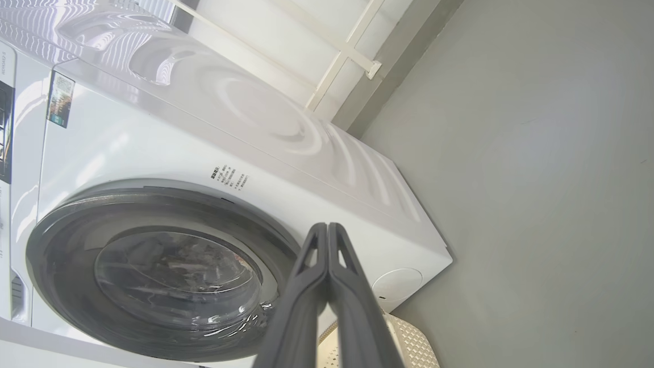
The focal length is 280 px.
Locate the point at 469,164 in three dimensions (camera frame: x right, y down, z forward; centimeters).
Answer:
(32.9, -4.5, 66.1)

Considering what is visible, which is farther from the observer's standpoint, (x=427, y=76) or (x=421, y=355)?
(x=427, y=76)

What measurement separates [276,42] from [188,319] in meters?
1.081

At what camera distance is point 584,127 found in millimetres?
479

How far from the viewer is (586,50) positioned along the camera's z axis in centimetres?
53.8

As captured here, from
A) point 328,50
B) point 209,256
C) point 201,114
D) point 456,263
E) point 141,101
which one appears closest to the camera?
point 141,101

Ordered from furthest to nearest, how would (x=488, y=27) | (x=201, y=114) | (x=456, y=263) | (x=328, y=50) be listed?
(x=328, y=50)
(x=488, y=27)
(x=456, y=263)
(x=201, y=114)

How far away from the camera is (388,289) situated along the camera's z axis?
565 millimetres

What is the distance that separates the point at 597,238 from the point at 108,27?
2.706 ft

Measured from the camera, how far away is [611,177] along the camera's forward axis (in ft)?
1.341

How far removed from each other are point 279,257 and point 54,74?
1.176 ft

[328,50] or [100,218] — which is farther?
[328,50]

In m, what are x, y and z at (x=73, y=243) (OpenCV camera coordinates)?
(-0.380, 0.087, 0.389)

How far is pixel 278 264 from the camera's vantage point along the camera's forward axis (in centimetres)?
44.5

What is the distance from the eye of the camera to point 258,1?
3.686 feet

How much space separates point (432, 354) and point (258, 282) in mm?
349

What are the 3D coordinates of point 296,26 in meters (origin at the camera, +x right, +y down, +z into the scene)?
(-0.126, -0.635, 1.175)

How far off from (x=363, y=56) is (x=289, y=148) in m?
0.857

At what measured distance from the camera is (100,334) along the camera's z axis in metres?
0.494

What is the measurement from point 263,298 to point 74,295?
1.080ft

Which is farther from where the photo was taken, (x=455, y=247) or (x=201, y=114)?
(x=455, y=247)

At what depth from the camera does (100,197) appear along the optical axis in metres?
0.347

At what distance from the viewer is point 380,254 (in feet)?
1.666
